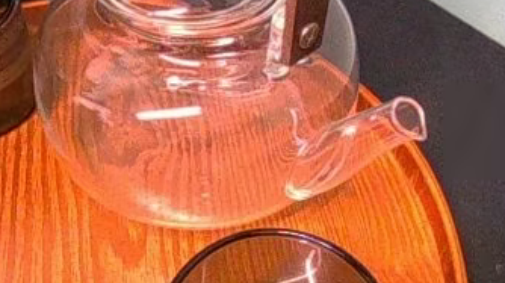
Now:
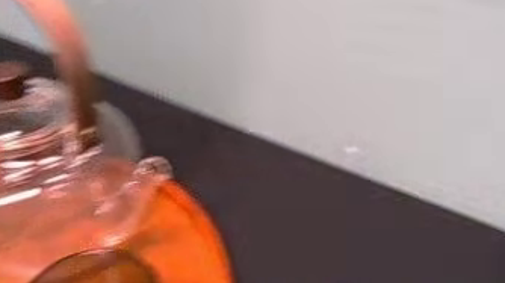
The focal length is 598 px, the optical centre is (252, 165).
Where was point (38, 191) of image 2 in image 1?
[206, 108]
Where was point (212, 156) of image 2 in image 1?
[435, 66]
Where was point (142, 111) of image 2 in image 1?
out of view
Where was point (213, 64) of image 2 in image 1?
out of view
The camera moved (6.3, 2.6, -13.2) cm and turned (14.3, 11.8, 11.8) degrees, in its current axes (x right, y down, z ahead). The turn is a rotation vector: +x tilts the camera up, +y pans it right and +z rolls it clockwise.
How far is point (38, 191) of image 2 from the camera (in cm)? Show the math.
In image 1: (206, 108)
Lens distortion: small
With the camera's turn undone = (206, 108) rotated by (-14.3, -11.8, -11.8) degrees = (82, 283)
Shift in y = 283 - 191 = 92 px
Pixels from centre = 283 - 165 = 118 px
Depth = (focal length * move down - pixels from centre * move ahead) / shift = (598 * 2.6 - 118 * (-13.2)) / 92 = (1554.8 - (-1557.6)) / 92 = 3112.4 / 92 = 33.8 cm
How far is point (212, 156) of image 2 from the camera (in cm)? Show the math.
In image 1: (435, 66)
Lens distortion: small
With the camera's turn undone = (435, 66) rotated by (-14.3, -11.8, -11.8) degrees = (297, 195)
Shift in x = 297 - 212 = 85 px
Pixels from centre = 297 - 252 = 45 px
Depth = (focal length * move right - pixels from centre * move ahead) / shift = (598 * 6.3 - 45 * (-13.2)) / 85 = (3767.4 - (-594)) / 85 = 4361.4 / 85 = 51.3 cm
